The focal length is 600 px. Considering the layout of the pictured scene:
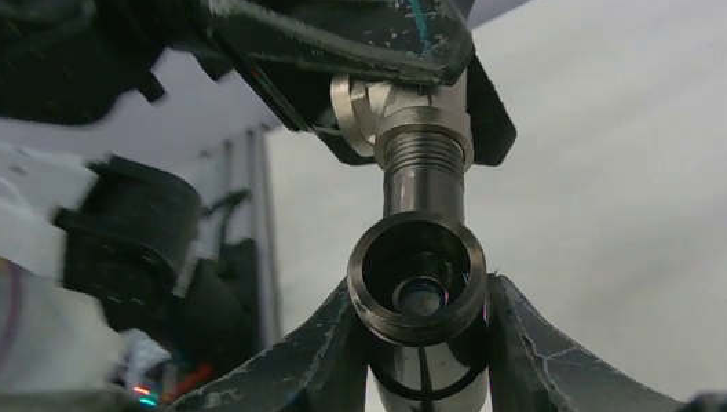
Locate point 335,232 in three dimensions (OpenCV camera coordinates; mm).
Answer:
(-22, 22, 503)

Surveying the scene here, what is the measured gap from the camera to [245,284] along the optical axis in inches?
19.33

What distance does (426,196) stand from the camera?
0.432 ft

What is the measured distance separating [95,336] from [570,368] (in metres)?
0.544

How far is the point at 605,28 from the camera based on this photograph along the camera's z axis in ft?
1.762

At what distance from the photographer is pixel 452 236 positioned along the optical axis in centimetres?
11.6

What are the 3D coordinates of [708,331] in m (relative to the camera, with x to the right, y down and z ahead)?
(0.182, 0.066, 0.294)

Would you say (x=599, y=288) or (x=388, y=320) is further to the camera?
(x=599, y=288)

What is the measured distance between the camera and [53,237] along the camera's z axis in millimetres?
358

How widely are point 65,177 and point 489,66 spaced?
38.3 centimetres

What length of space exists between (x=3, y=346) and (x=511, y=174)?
0.510 metres

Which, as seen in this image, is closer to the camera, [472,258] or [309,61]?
[472,258]

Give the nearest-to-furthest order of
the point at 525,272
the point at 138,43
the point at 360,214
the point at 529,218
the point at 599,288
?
the point at 138,43
the point at 599,288
the point at 525,272
the point at 529,218
the point at 360,214

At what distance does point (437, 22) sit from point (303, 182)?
1.445 ft

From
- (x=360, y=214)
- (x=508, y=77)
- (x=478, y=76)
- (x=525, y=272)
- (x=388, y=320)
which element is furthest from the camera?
(x=508, y=77)

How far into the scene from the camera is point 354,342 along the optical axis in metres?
0.114

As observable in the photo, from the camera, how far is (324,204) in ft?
1.767

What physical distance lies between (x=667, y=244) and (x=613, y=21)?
11.12 inches

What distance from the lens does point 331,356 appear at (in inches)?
3.70

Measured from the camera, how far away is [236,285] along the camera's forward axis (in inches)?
19.56

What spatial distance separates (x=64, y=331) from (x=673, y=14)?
0.627 m

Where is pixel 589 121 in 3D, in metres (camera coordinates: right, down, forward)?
(0.179, -0.066, 0.453)

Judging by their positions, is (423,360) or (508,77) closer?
(423,360)
